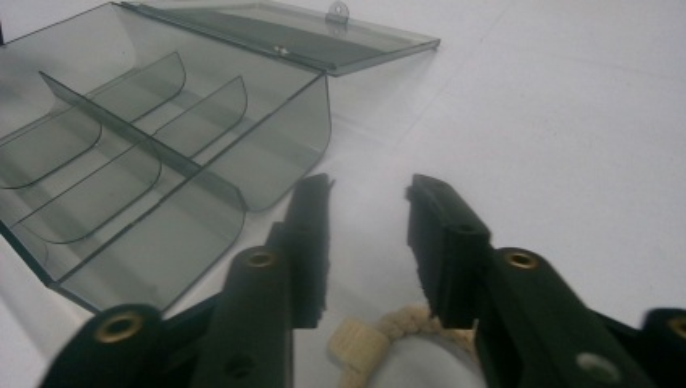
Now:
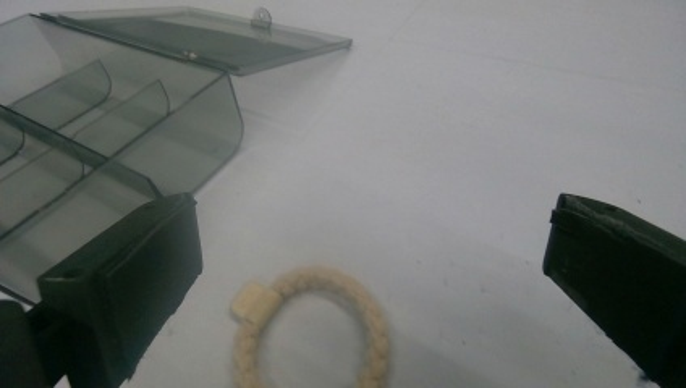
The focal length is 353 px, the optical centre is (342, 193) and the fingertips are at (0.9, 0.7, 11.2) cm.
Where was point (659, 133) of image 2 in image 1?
out of view
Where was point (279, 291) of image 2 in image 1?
[385, 333]
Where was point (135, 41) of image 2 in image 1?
[220, 33]
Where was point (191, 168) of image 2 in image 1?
[276, 178]
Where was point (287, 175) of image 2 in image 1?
[380, 191]
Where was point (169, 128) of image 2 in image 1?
[260, 134]
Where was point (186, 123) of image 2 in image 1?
[277, 128]
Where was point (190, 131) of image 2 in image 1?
[278, 137]
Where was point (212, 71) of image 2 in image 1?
[307, 70]
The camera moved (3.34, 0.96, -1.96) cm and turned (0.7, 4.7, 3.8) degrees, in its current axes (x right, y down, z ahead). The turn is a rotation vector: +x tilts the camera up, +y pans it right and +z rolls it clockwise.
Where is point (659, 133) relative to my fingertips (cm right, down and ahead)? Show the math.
Match in image 1: out of view, so can't triangulate
Depth by eye: about 19.6 cm
Right of the camera: about 17.8 cm
Down from the camera: about -3.4 cm
From the fingertips = (right, down, depth) - fingertips = (17.8, -3.4, 19.6) - (0.9, 0.7, 11.2) = (16.9, -4.1, 8.4) cm
Would closing now pinch that exact spot? no
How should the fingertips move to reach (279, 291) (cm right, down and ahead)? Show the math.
Match in image 1: (385, 333)
Lens distortion: small
Corrected for the turn = (385, 333) rotated by (-0.7, -4.7, -3.8) degrees = (365, 335)
Disparity in x = 365 - 279 = 86 px
Pixels from centre = 365 - 342 = 23 px
Depth = (focal length * move right - pixels from centre * move ahead) / disparity = (353 * 3.34 - 23 * (-1.96)) / 86 = (1179.02 - (-45.08)) / 86 = 1224.1 / 86 = 14.2 cm
Right of the camera = (x - centre x) * depth / focal length = (279 - 342) * 14.2 / 353 = -2.5 cm
Down from the camera = (y - centre y) * depth / focal length = (291 - 193) * 14.2 / 353 = 3.9 cm
From the fingertips = (right, down, depth) - fingertips = (-2.5, 3.9, 14.2) - (0.9, 0.7, 11.2) = (-3.4, 3.2, 3.0) cm
Would closing now pinch that exact spot? no
